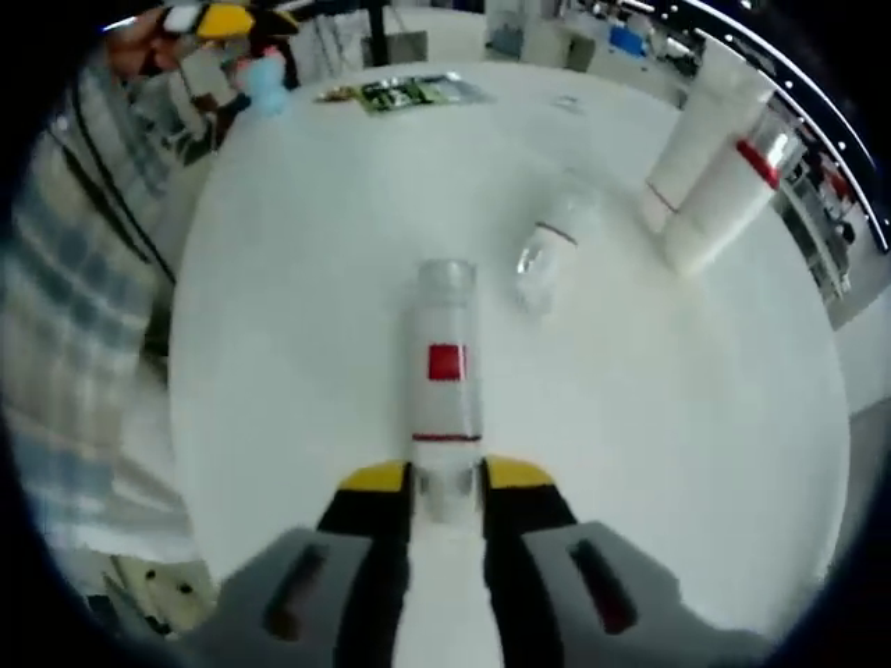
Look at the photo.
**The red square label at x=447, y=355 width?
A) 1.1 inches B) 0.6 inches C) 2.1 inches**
B) 0.6 inches

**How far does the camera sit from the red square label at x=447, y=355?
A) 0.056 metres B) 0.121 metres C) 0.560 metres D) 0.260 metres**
B) 0.121 metres

